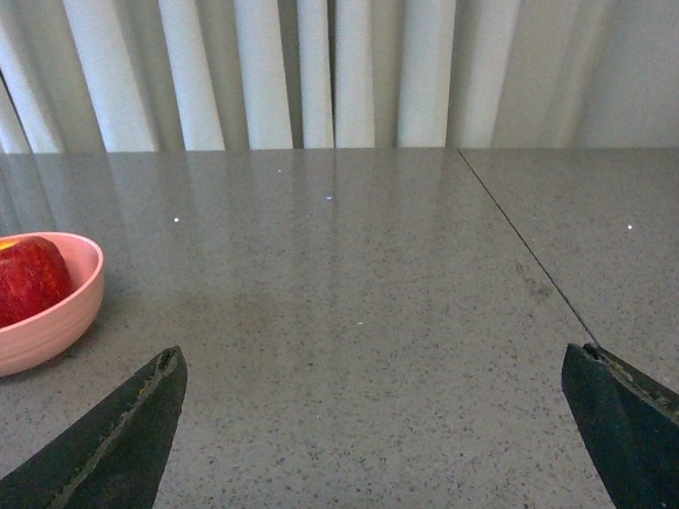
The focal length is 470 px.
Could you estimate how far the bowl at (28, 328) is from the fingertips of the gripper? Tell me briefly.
Approximately 260 mm.

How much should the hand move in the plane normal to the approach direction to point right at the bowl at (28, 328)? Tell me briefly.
Shift 186 mm left and 111 mm down.

